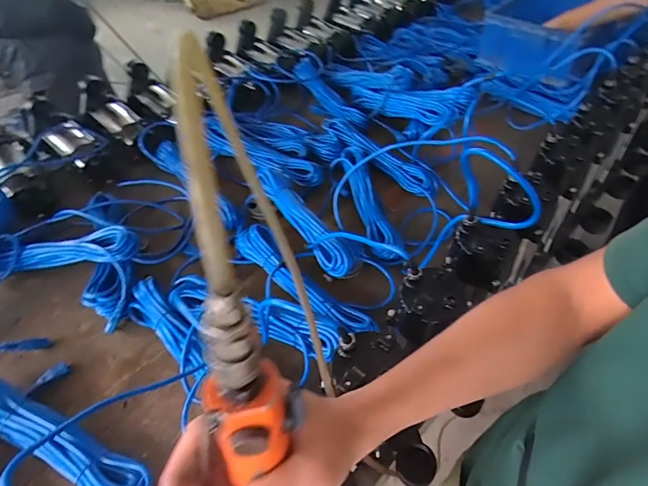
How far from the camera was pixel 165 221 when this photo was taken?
97.1cm

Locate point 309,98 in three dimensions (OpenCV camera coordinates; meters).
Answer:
(-0.038, -0.436, 1.225)

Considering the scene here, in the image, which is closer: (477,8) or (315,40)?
(315,40)

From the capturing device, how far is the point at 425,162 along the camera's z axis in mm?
967

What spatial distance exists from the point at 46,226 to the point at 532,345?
101.5 centimetres

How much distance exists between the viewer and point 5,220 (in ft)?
2.973

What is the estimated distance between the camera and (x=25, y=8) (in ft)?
4.570

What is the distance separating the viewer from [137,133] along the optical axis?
1.078m

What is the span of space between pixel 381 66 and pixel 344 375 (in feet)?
3.944

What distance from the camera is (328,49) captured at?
1.389 meters

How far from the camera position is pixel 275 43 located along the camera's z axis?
1411 mm

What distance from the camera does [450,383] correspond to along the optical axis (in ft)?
1.015

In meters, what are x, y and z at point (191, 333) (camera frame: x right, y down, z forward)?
(-0.224, 0.156, 0.701)

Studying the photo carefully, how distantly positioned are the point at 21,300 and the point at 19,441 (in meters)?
0.324

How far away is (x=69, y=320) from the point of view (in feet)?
2.658

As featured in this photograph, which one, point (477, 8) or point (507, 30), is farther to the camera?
point (477, 8)

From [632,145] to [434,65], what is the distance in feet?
2.065

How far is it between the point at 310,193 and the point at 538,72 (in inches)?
26.53

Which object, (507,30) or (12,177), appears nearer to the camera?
(12,177)

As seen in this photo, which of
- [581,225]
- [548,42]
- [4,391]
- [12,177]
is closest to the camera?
[4,391]

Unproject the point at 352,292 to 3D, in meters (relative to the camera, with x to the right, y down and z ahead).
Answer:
(0.060, 0.101, 0.796)

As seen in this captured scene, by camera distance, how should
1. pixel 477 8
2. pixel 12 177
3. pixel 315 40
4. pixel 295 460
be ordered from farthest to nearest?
pixel 477 8
pixel 315 40
pixel 12 177
pixel 295 460

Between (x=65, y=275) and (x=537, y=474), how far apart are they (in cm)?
91.2
